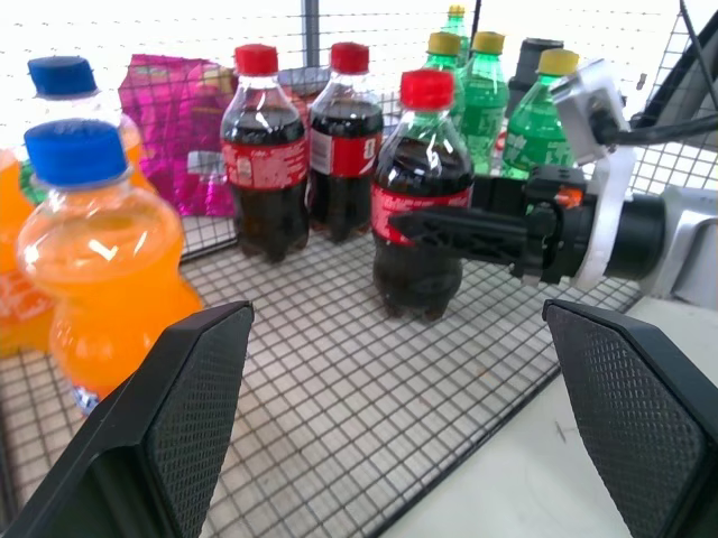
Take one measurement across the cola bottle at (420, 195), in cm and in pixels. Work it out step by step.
Actual size ≈ 15.1 cm
Edge pixels: (416, 311), (425, 69)
Size in pixels = sqrt((425 - 416)^2 + (311 - 69)^2) = 242 px
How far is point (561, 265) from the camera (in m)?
0.238
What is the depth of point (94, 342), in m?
0.169
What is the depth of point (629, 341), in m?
0.075
